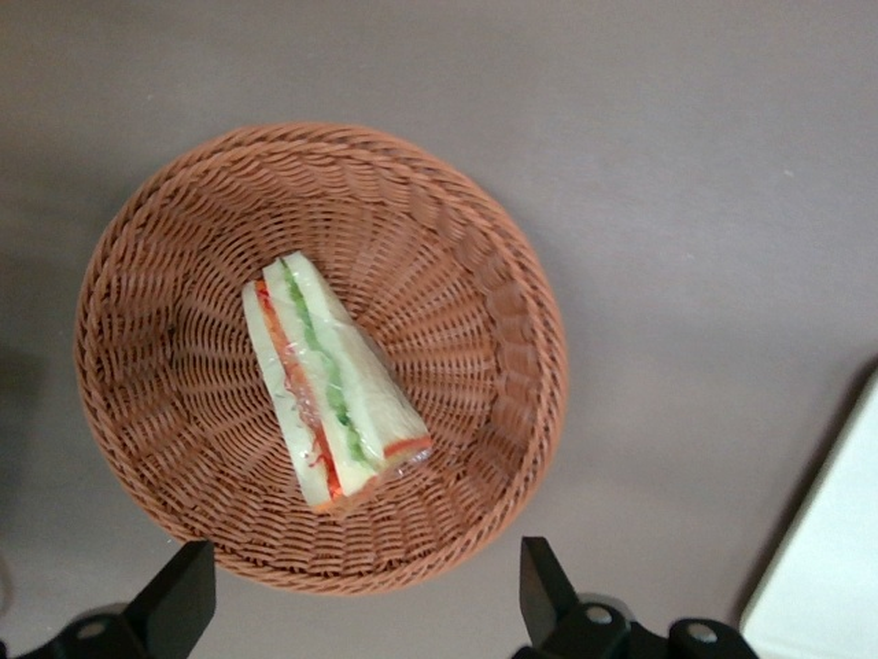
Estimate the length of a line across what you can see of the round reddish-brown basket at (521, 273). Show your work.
Physical span ≈ 28.6 cm
Edge pixels: (110, 226), (531, 489)
Span in pixels = √((531 − 110)² + (489 − 226)²) = 496 px
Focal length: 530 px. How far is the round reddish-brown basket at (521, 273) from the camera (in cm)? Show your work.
Depth = focal length × physical span ÷ span in pixels = 530 × 28.6 ÷ 496 = 30.6 cm
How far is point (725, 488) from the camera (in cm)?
38.4
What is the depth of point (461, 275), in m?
0.342
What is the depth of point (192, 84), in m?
0.326
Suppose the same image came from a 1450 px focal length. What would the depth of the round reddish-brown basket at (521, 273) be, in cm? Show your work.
Depth = focal length × physical span ÷ span in pixels = 1450 × 28.6 ÷ 496 = 83.6 cm
